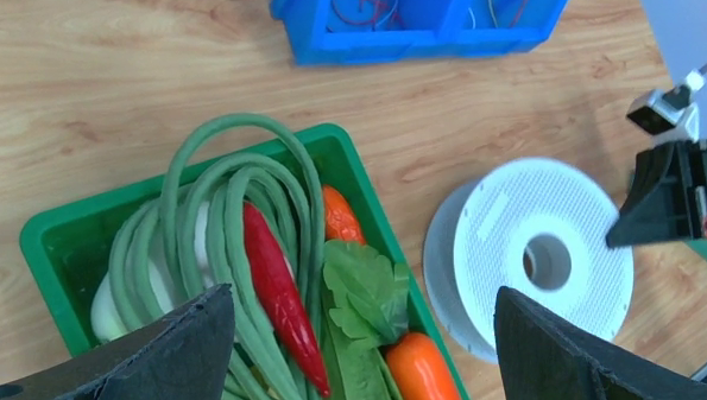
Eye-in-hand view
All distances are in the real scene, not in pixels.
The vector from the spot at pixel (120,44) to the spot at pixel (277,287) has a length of 9.7 in.
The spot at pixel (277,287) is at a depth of 14.2 in.
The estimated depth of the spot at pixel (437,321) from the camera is 19.6 in.
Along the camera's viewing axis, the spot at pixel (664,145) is 19.7 in out.
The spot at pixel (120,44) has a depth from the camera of 17.1 in.
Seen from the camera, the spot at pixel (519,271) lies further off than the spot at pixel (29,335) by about 4.6 in.
